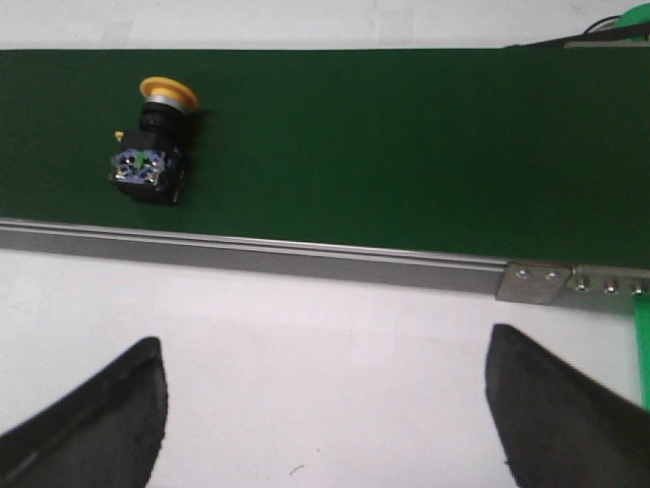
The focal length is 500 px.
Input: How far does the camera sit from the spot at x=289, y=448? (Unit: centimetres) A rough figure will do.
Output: Estimated at 32 centimetres.
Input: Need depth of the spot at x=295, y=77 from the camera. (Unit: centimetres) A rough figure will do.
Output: Its depth is about 35 centimetres.
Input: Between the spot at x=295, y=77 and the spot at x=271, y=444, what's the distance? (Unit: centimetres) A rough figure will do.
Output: My estimate is 25 centimetres.
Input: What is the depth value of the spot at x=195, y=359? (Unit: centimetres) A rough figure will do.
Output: It's roughly 36 centimetres from the lens.
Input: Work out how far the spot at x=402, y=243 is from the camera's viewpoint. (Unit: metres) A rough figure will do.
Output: Depth: 0.29 metres.
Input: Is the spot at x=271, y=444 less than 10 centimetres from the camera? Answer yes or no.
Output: No.
